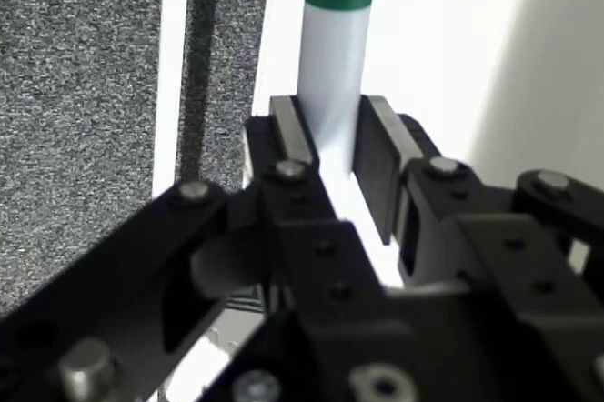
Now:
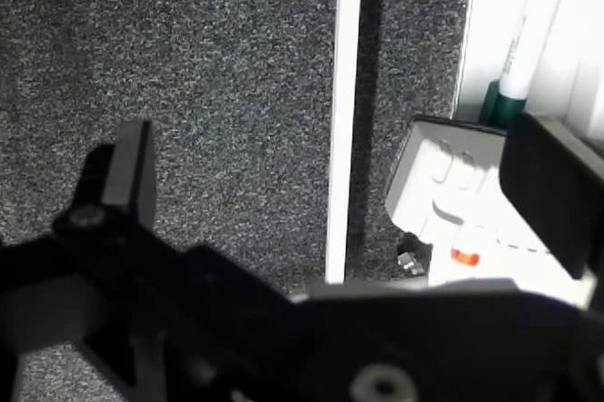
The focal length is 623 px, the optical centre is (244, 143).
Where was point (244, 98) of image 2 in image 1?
[66, 153]
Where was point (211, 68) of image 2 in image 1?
[30, 123]
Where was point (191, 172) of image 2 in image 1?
[6, 227]
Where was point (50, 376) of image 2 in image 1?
out of view
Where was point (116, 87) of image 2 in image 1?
out of view
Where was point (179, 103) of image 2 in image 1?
out of view
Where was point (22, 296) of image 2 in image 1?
on the gripper
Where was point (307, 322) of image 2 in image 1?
on the gripper
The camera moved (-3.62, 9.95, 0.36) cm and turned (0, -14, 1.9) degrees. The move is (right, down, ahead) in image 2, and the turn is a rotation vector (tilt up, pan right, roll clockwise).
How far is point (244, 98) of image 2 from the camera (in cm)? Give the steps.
Same point in image 1: (66, 153)
Lens distortion: small
Corrected for the turn = (66, 153) rotated by (0, 14, -1.9) degrees = (223, 156)
Shift in y = 156 − 98 = 58 px
Pixels from centre = 156 − 143 = 13 px
Depth = (focal length × move down − pixels from centre × move ahead) ÷ shift = (623 × 9.95 − 13 × 0.36) ÷ 58 = (6198.85 − 4.68) ÷ 58 = 6194.17 ÷ 58 = 106.8 cm
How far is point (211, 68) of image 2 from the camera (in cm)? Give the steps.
Same point in image 1: (30, 123)
Lens distortion: small
Corrected for the turn = (30, 123) rotated by (0, 14, -1.9) degrees = (189, 128)
Shift in y = 128 − 68 = 60 px
Pixels from centre = 128 − 143 = -15 px
Depth = (focal length × move down − pixels from centre × move ahead) ÷ shift = (623 × 9.95 − (-15) × 0.36) ÷ 60 = (6198.85 − (-5.4)) ÷ 60 = 6204.25 ÷ 60 = 103.4 cm
